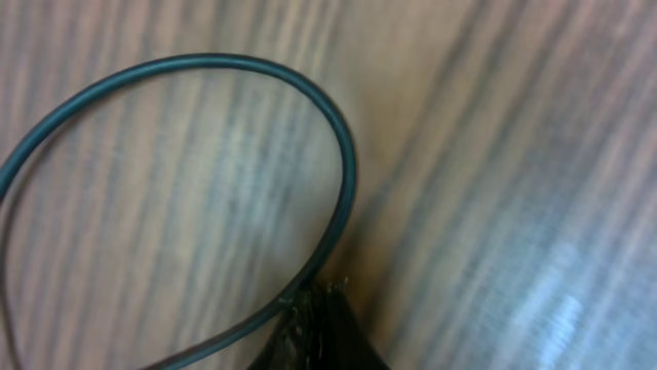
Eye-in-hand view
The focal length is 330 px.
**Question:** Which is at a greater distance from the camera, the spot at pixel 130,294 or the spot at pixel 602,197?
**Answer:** the spot at pixel 130,294

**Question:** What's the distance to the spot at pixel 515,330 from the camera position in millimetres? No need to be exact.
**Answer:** roughly 89 mm

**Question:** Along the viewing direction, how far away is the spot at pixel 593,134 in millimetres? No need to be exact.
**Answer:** roughly 82 mm

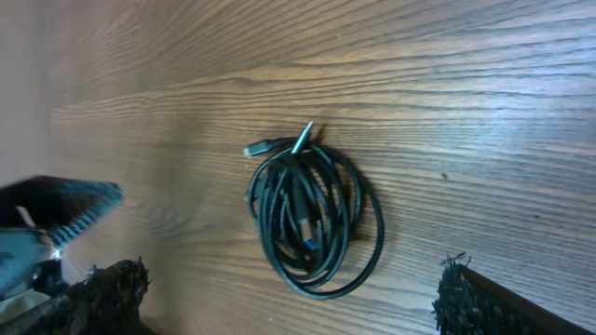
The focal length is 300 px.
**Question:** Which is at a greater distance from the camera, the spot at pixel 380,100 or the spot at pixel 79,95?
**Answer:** the spot at pixel 79,95

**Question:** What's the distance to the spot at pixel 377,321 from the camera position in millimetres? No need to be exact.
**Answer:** roughly 226 mm

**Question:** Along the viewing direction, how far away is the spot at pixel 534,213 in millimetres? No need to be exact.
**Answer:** roughly 163 mm

